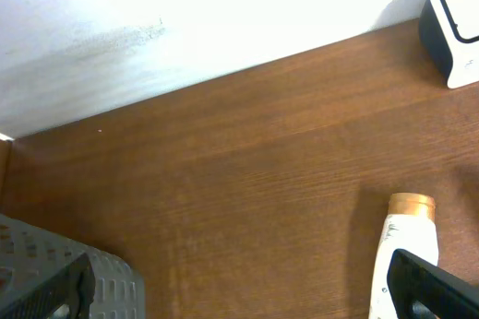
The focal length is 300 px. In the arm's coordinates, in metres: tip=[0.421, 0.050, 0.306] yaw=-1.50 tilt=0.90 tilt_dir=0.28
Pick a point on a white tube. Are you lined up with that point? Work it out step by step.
White tube: pixel (409, 234)
Going straight down, the gripper lands at: (306, 288)
Offset right in the picture ~ 0.118 m
Offset up in the picture ~ 0.055 m
Picture right, in the arm's axes = (cos(yaw), sin(yaw)) = (cos(-1.50), sin(-1.50)) = (0.071, -0.997)
Picture up, in the arm's axes = (-sin(yaw), cos(yaw)) = (0.997, 0.071)
Move = offset right * picture right + offset up * picture up = 0.118 * (0.071, -0.997) + 0.055 * (0.997, 0.071) = (0.063, -0.114) m
New position = tip + move = (0.421, 0.050) + (0.063, -0.114) = (0.484, -0.064) m
Length of the move = sqrt(0.063**2 + (-0.114)**2) = 0.130 m
Lined up (within 0.02 m)? 0.130 >= 0.02, so no
